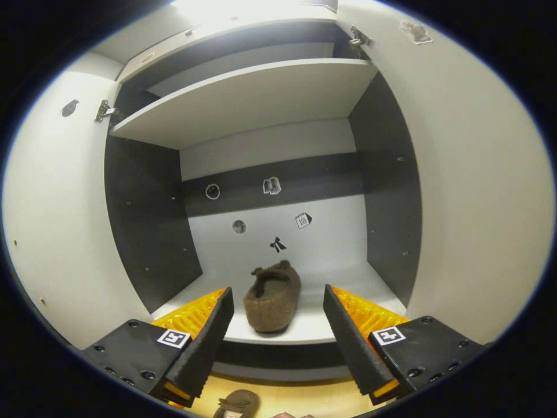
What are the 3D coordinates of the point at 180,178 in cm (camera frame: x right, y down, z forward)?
(-29.9, -10.8, 50.0)

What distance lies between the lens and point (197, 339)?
2.53 inches

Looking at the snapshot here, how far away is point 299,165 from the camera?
1.520ft

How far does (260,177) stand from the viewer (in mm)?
479

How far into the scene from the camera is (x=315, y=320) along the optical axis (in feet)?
0.849

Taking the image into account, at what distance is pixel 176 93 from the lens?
217mm

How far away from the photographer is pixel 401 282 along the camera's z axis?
0.240m

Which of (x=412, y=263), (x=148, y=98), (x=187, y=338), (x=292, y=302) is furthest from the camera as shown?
(x=148, y=98)

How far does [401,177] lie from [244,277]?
466 mm

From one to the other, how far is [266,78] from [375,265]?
1.647ft

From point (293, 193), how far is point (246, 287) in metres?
0.301

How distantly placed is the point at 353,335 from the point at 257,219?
0.432 metres

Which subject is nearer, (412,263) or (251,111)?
(412,263)

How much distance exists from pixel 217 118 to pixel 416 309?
1.801ft

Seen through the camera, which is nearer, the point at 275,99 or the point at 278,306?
the point at 278,306

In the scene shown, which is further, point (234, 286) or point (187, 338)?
point (234, 286)

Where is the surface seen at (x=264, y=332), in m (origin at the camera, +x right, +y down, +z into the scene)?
(-0.023, 0.233, 0.242)

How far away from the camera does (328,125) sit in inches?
17.30

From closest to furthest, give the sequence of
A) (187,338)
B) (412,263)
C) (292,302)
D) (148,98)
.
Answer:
(187,338)
(412,263)
(292,302)
(148,98)

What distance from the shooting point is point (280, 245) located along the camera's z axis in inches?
19.17

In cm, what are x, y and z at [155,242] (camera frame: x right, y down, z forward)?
(-29.2, 9.0, 36.1)

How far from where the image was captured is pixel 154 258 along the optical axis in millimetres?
345

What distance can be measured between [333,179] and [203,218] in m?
0.387
